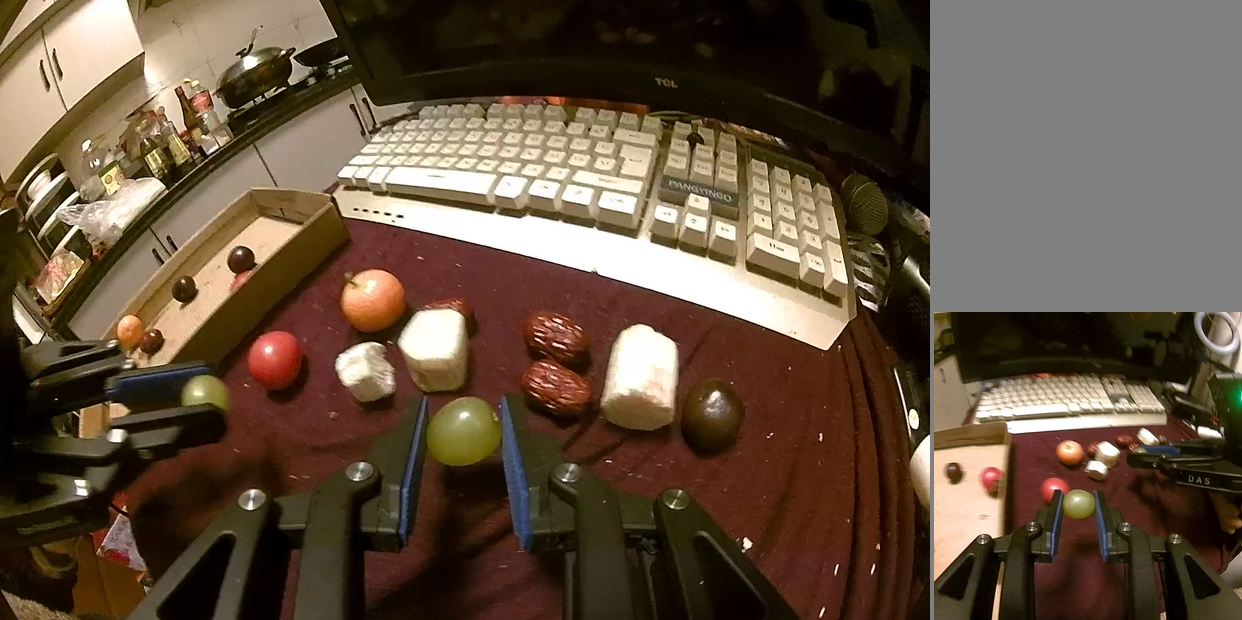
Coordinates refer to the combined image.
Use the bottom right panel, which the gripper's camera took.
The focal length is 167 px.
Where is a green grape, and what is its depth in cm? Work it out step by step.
Position in the image: (1079, 503)
Opposite edges: (1077, 519), (1080, 489)
Span in the image = √((1080 - 1077)² + (519 - 489)²) = 30 px
True span ≈ 1.9 cm
Distance from the camera = focal length × true span / span in the image = 167 × 1.9 / 30 = 10.6 cm
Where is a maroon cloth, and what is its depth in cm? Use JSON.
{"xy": [1078, 561], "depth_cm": 14.2}
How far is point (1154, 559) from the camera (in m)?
0.063
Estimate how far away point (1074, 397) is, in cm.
32.1
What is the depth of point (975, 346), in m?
0.256
